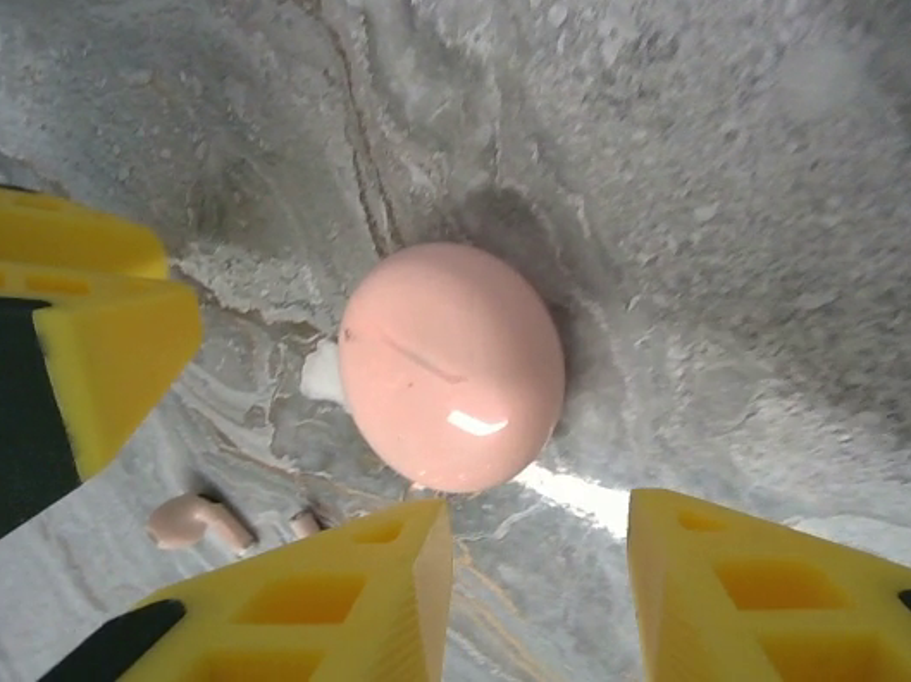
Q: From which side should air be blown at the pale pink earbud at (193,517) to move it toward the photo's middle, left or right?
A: Left.
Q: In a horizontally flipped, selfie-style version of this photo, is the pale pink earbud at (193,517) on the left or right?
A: Right.
